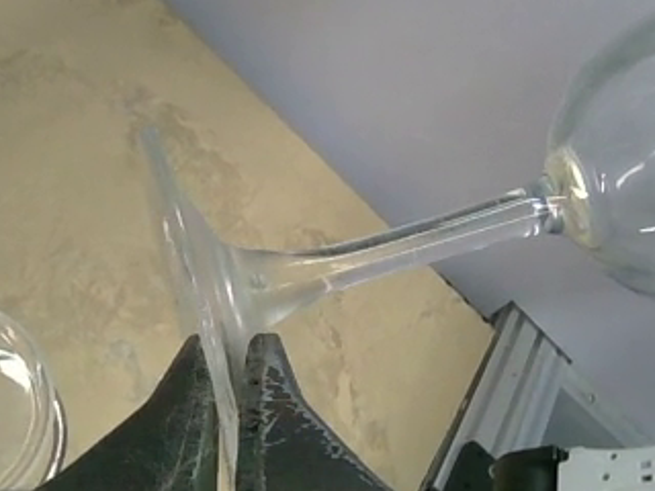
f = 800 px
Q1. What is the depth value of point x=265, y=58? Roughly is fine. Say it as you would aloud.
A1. eighty-eight centimetres

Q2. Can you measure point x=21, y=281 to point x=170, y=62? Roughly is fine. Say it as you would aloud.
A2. thirty-one centimetres

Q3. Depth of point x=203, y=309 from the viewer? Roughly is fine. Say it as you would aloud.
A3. fourteen centimetres

